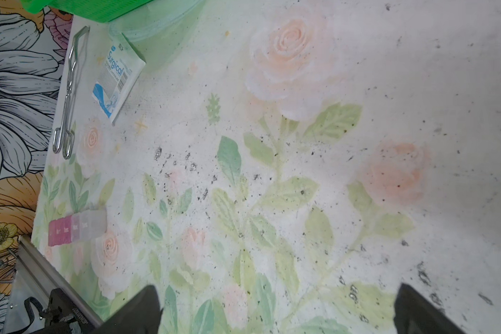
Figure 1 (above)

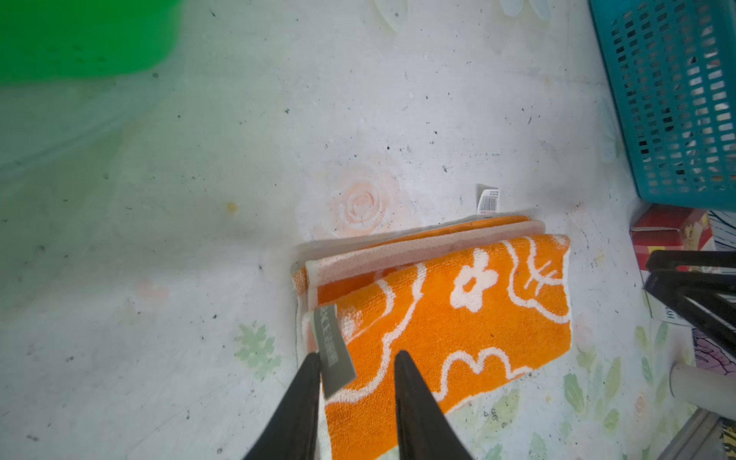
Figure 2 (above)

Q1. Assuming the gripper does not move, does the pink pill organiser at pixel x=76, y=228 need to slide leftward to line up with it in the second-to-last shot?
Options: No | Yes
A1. No

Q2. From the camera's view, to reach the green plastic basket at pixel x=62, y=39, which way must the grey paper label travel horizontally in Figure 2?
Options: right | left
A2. left

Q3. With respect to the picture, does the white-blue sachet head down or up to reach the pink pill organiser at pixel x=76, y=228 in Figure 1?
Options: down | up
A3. down

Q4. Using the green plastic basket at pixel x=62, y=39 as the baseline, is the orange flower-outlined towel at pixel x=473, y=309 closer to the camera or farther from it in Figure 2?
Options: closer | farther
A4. farther

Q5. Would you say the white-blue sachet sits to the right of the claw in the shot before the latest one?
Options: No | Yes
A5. No

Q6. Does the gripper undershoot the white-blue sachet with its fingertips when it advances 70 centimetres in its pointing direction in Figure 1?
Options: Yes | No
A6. No

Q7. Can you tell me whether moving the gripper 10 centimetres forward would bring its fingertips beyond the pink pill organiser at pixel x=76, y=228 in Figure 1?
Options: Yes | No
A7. No

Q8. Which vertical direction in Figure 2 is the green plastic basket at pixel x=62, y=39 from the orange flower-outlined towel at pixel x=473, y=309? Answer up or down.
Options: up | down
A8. up

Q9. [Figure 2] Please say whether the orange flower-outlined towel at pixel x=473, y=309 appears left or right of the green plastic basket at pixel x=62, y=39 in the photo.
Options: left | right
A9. right

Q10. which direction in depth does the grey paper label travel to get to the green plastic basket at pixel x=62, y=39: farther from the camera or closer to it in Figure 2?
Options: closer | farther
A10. farther

